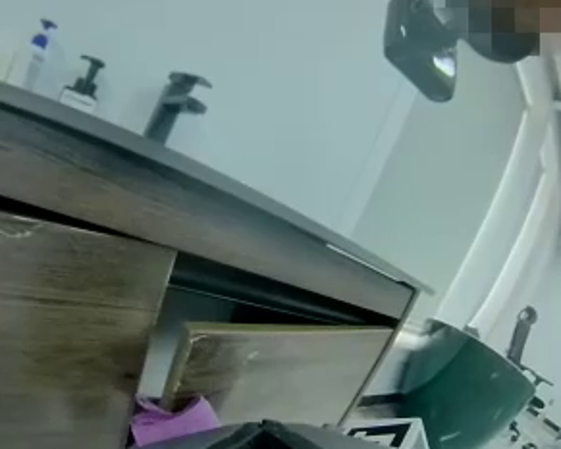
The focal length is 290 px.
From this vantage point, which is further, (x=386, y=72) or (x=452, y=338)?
(x=452, y=338)

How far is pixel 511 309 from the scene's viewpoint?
2881 mm

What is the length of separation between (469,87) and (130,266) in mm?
1939

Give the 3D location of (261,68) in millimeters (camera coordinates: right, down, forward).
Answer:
(-42, -392, 705)

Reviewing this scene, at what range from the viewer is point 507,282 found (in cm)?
285.0

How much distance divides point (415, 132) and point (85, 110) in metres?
1.273

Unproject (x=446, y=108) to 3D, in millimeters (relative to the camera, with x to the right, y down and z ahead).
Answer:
(840, -608, 1394)

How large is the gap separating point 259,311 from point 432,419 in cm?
178.8

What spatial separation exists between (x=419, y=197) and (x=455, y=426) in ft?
4.245

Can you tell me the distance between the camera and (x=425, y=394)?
4.900 feet

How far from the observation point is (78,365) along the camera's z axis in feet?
0.646

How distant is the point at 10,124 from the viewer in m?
0.139

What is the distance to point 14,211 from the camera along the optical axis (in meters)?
0.153

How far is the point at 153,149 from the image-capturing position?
0.187 metres

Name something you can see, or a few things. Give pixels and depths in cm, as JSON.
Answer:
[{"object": "faucet", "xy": [180, 103], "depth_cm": 51.3}, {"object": "cloth", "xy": [172, 422], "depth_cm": 21.1}]

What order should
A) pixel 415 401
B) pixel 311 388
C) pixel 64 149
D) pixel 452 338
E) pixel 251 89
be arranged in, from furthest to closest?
pixel 415 401 > pixel 452 338 > pixel 251 89 > pixel 311 388 > pixel 64 149

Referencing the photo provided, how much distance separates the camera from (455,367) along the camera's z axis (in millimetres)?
1299

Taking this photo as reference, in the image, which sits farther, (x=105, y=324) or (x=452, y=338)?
(x=452, y=338)
